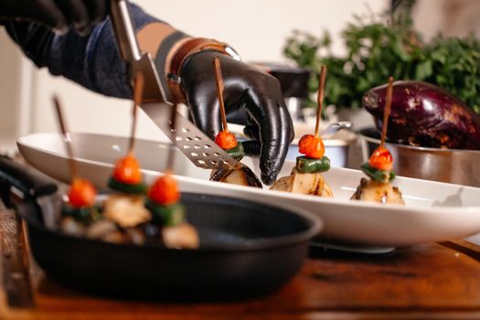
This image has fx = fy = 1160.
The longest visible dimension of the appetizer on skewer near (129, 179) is 5 inches.
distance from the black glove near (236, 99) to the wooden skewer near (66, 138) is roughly 14 inches
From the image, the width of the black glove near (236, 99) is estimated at 3 inches.
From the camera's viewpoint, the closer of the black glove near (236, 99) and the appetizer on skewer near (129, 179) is the appetizer on skewer.
